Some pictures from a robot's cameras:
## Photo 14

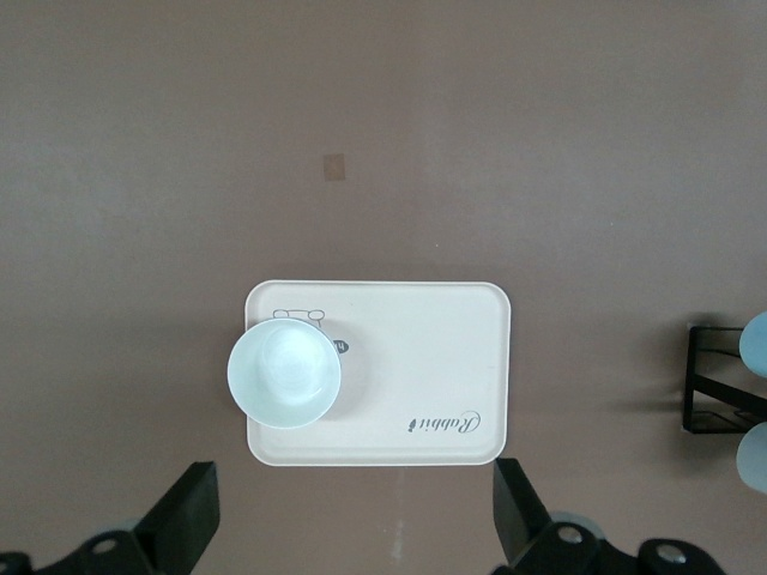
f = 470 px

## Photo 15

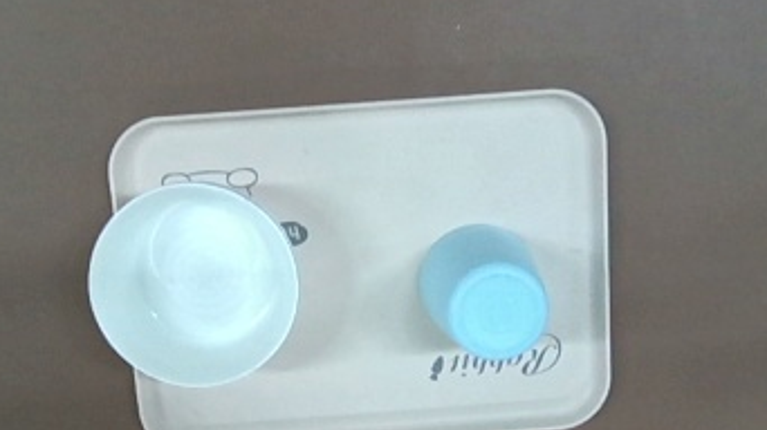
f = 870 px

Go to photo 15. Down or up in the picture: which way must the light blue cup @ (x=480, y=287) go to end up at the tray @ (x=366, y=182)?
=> up
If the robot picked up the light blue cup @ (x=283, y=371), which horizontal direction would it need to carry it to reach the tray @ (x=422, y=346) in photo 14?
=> right
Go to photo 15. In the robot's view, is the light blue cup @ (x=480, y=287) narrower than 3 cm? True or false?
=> false
